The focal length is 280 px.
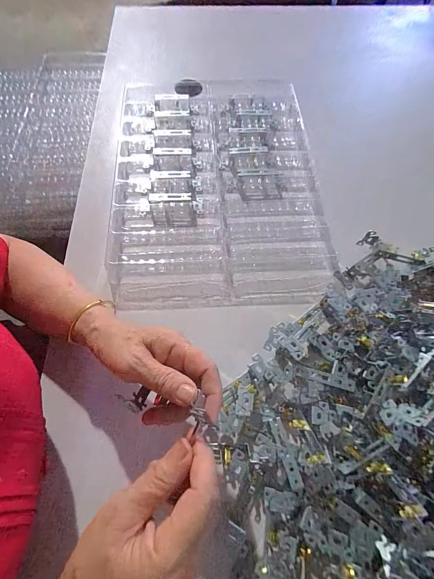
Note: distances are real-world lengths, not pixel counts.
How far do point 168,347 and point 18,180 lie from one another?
57.0cm

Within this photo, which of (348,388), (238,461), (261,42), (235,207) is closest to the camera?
(238,461)

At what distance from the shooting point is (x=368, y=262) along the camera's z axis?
43.6cm

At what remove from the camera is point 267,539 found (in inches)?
11.33

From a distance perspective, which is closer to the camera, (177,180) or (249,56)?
(177,180)

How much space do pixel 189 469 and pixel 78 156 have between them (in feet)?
2.160

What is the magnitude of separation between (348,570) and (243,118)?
27.05 inches

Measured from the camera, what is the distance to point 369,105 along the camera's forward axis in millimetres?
951

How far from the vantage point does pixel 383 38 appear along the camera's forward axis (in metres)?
0.799

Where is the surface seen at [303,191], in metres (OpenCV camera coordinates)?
(0.149, -0.172, 0.506)

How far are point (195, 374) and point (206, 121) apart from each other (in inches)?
20.35

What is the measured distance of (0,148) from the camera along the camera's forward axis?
1.980ft

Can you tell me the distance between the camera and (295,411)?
337mm

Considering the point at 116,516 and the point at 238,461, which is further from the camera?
the point at 238,461

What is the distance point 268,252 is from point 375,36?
0.804 meters

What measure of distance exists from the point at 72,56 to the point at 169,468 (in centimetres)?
102.2

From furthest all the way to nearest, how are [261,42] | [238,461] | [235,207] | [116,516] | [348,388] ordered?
1. [261,42]
2. [235,207]
3. [348,388]
4. [238,461]
5. [116,516]

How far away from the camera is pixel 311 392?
0.340 m

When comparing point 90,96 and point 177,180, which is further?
point 90,96

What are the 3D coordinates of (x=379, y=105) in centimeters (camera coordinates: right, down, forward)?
(51.1, -58.3, 93.2)

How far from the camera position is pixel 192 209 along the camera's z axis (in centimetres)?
47.5

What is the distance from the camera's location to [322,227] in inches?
18.16

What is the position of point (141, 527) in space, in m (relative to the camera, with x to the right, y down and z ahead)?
(-0.052, 0.160, 0.186)
